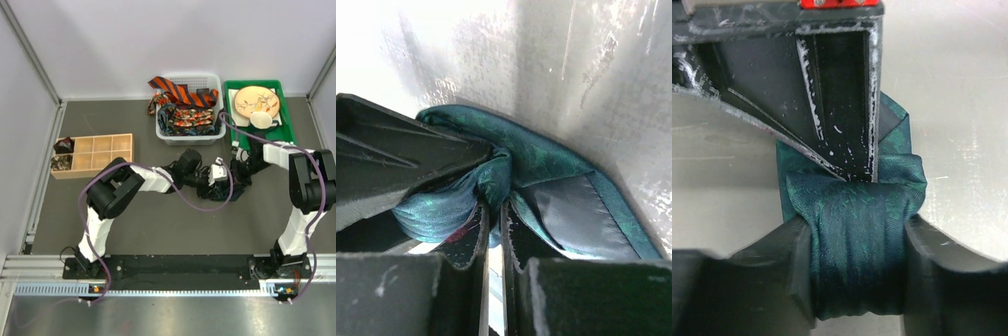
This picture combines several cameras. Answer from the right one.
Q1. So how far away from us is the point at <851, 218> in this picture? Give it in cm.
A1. 10.4 centimetres

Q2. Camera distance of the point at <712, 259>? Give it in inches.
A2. 1.4 inches

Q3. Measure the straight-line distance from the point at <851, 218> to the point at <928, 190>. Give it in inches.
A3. 2.8 inches

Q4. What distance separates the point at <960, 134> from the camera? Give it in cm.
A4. 16.3 centimetres

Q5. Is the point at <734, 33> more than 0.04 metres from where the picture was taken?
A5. yes

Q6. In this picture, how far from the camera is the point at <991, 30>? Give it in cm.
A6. 17.7 centimetres

